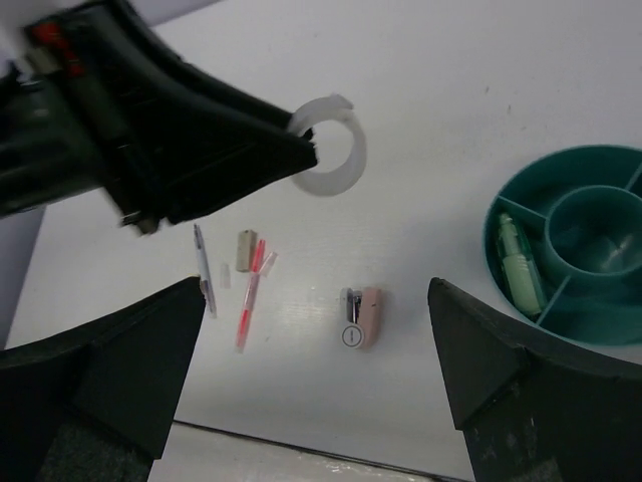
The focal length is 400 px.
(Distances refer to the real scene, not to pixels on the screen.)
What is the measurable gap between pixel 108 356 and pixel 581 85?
18.78 inches

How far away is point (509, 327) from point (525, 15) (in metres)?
0.486

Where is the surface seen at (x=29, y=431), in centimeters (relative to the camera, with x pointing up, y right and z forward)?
(-3.2, -5.0, 6.5)

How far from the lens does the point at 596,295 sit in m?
0.310

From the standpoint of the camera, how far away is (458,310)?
0.114 metres

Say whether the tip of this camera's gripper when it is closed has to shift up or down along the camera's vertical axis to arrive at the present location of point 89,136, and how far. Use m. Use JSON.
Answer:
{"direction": "up", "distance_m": 0.063}

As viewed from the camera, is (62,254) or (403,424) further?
(62,254)

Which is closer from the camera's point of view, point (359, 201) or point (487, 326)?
point (487, 326)

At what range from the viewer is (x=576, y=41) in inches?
16.38

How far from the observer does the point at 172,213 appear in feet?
0.648

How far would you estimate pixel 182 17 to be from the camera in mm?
750

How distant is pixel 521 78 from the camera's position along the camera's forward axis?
43.0 centimetres

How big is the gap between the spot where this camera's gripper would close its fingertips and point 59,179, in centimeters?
13.5

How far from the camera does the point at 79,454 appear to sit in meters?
0.078

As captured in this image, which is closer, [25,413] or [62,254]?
[25,413]

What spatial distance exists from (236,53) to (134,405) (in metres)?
0.659

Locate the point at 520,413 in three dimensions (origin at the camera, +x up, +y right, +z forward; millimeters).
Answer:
(-35, 38, 78)

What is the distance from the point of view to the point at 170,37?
0.746 m

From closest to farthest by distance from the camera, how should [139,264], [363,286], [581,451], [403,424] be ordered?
[581,451]
[403,424]
[363,286]
[139,264]

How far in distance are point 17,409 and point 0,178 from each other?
163 mm

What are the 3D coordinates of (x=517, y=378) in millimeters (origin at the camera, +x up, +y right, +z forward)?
(-28, 38, 79)

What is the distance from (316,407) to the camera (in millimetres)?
422

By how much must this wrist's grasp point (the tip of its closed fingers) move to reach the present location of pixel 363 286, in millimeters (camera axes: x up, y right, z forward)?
(-35, 43, 290)

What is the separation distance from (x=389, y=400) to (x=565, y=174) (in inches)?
10.39

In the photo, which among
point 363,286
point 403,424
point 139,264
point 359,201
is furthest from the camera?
point 139,264

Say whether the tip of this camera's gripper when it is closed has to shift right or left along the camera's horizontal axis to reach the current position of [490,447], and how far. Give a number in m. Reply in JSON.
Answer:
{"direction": "right", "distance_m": 0.044}

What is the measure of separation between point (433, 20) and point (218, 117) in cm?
42.8
